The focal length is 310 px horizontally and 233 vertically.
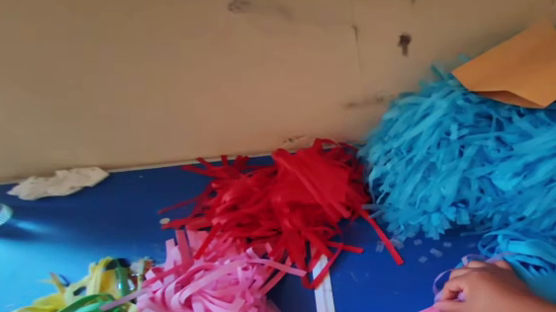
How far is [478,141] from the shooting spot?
359 millimetres

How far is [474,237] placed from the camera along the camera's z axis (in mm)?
360

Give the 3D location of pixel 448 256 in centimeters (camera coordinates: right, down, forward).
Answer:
(21.6, 17.4, 35.8)

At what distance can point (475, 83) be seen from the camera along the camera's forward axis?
375 mm

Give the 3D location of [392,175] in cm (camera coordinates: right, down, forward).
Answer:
(15.6, 3.1, 43.9)

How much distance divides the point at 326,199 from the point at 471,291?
25.9 centimetres

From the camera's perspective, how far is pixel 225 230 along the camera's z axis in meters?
0.486

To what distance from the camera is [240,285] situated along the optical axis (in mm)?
381

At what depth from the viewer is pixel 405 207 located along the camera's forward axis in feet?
1.371

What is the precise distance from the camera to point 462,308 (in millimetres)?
258

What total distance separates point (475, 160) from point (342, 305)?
1.002 feet

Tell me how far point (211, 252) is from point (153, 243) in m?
0.109

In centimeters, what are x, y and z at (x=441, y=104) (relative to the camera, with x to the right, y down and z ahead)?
(20.0, -9.4, 38.4)

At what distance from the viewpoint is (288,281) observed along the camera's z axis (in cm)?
41.3

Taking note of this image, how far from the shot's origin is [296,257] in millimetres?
434

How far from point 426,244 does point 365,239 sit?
0.090 metres
